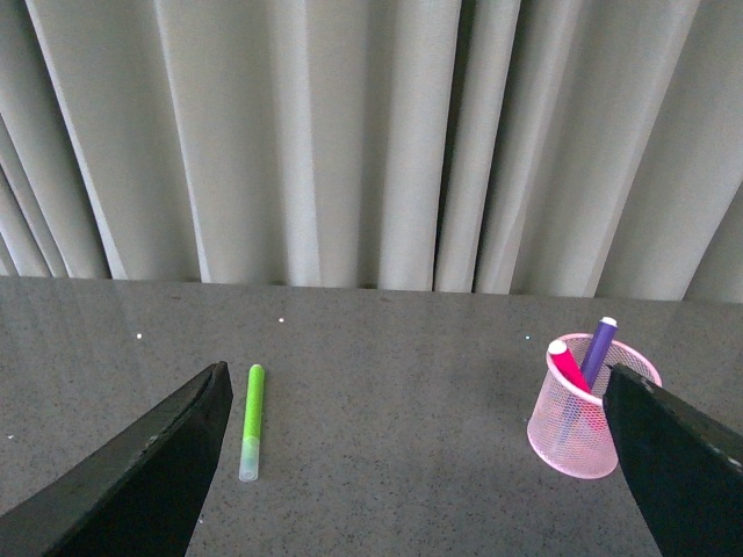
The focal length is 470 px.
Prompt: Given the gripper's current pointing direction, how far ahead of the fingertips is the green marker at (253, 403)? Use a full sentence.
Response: Ignoring sideways offset, the green marker at (253, 403) is ahead of the fingertips along the approach axis by 0.254 m.

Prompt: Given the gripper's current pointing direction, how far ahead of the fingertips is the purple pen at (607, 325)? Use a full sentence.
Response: Ignoring sideways offset, the purple pen at (607, 325) is ahead of the fingertips along the approach axis by 0.229 m.

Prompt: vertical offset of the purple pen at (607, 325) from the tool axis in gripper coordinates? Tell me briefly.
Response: You'd move 0.145 m down.

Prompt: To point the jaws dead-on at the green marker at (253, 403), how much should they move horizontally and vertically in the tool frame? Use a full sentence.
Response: Lining up the fingers on the green marker at (253, 403) means moving them 0.122 m to the left and 0.254 m down.

